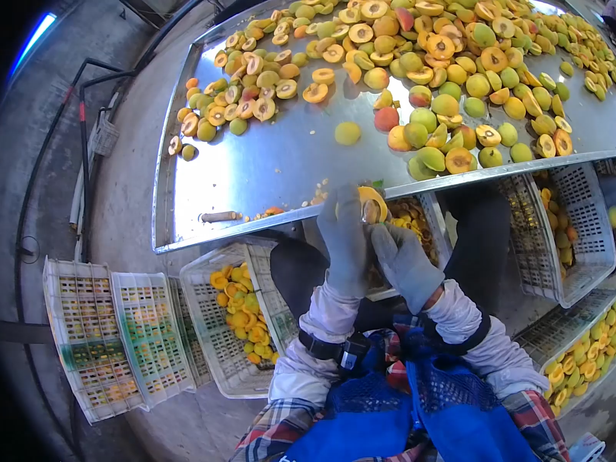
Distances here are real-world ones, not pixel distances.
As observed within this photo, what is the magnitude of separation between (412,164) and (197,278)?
34.43 inches

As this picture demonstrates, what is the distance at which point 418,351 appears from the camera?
35.8 cm

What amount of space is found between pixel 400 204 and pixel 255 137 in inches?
18.88

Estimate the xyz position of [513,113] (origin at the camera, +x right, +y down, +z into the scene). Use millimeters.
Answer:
(473, -284, 344)

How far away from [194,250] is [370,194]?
3.595 feet

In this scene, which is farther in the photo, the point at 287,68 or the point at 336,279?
the point at 287,68

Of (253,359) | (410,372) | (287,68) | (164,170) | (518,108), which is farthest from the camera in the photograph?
(253,359)

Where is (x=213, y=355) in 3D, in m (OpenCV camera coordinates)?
(-0.365, 0.459, 0.743)

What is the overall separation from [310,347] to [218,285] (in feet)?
2.37

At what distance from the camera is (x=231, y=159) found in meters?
0.62

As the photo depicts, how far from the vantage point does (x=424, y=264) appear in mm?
262

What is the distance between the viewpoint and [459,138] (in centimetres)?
36.4

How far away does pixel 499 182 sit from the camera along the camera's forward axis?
0.62m

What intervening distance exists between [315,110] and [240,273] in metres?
0.68

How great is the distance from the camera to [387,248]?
0.27 metres

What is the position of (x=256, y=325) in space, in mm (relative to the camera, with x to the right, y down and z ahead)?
(-219, 379, 890)

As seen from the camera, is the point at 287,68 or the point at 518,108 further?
the point at 287,68

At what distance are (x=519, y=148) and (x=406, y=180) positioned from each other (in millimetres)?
283

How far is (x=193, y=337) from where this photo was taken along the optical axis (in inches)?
33.72

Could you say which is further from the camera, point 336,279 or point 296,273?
point 296,273

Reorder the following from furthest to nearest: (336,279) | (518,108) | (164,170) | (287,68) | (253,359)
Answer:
(253,359) > (164,170) > (287,68) > (518,108) > (336,279)

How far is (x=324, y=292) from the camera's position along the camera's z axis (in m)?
0.30

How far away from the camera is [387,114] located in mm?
453
